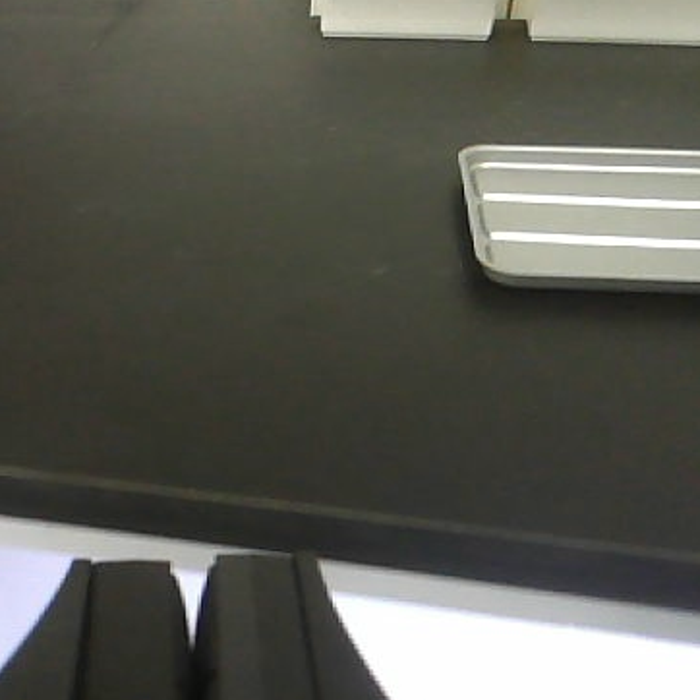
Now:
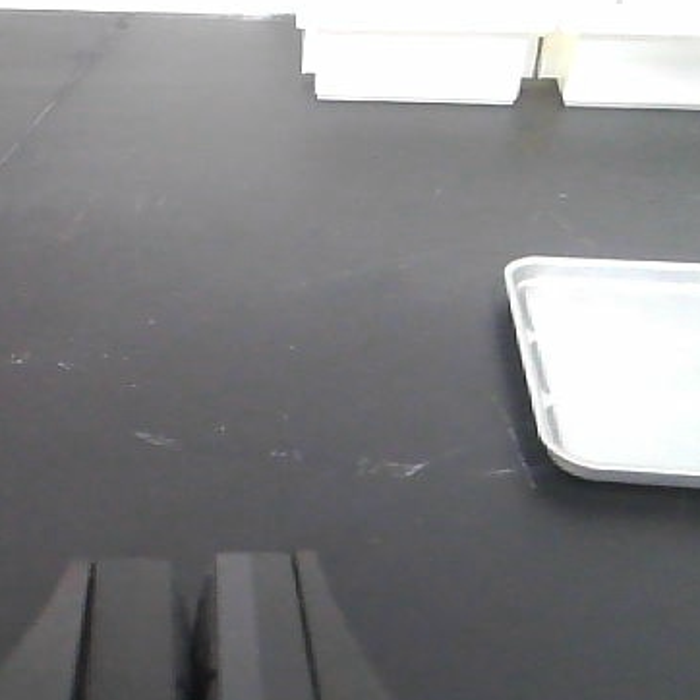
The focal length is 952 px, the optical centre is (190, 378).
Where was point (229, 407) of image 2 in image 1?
[240, 237]
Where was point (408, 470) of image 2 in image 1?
[372, 273]
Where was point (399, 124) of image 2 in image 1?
[391, 55]
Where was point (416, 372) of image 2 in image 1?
[385, 216]
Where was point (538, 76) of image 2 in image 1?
[510, 18]
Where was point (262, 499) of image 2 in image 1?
[262, 289]
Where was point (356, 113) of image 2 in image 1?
[356, 47]
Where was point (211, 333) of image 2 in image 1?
[228, 193]
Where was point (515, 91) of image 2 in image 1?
[489, 29]
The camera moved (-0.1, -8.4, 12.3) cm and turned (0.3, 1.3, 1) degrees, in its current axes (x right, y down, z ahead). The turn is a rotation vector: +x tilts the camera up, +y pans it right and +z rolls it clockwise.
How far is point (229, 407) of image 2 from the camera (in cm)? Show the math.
Match in image 1: (240, 237)
Lens distortion: small
With the camera's turn undone = (240, 237) rotated by (-0.3, -1.3, -1) degrees = (216, 242)
Shift in y = 242 - 407 = -165 px
Pixels from centre = 242 - 378 = -136 px
Depth = (focal length × move down - pixels from centre × move ahead) / shift = (952 × (-8.4) - (-136) × 12.3) / (-165) = (-7996.8 - (-1672.8)) / (-165) = -6324 / (-165) = 38.3 cm
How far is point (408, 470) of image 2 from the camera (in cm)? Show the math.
Match in image 1: (372, 273)
Lens distortion: small
With the camera's turn undone = (372, 273) rotated by (-0.3, -1.3, -1) degrees = (348, 275)
Shift in y = 275 - 470 = -195 px
Pixels from centre = 275 - 378 = -103 px
Depth = (focal length × move down - pixels from centre × move ahead) / shift = (952 × (-8.4) - (-103) × 12.3) / (-195) = (-7996.8 - (-1266.9)) / (-195) = -6729.9 / (-195) = 34.5 cm
